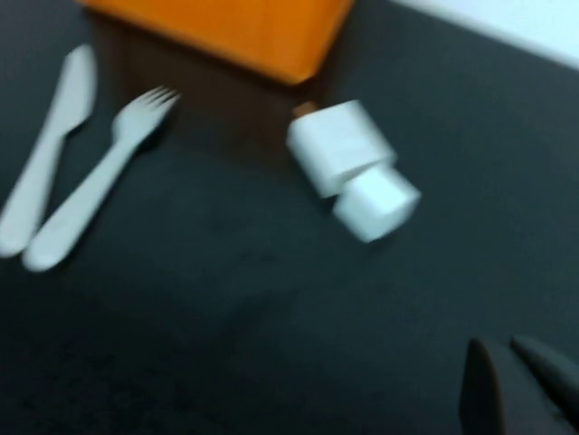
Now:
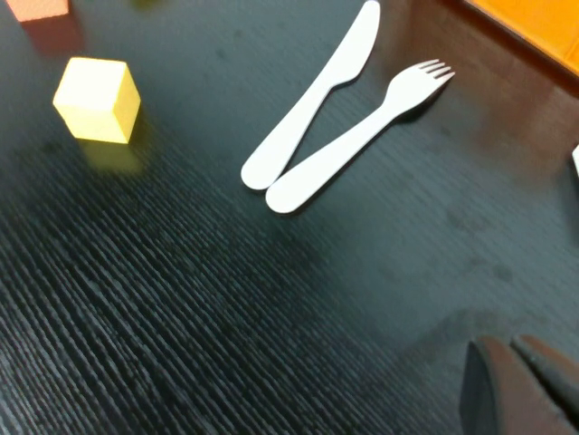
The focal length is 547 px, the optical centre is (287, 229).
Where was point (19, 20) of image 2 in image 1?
out of view
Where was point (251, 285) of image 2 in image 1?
[40, 349]
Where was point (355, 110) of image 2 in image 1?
[98, 150]
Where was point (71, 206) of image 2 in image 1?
out of view
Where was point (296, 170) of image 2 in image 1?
[54, 224]
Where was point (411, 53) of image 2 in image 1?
[130, 88]
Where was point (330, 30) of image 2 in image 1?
[50, 82]
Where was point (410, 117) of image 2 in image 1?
[151, 144]
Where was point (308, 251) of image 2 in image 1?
[89, 296]
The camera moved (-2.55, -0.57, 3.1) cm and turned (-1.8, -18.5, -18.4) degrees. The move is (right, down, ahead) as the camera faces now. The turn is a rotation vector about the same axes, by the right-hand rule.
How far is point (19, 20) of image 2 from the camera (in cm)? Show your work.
Match in image 1: out of view, so can't triangulate
Depth ≈ 39.3 cm
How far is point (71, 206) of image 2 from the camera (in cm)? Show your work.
Match in image 1: out of view, so can't triangulate
Depth ≈ 33.2 cm
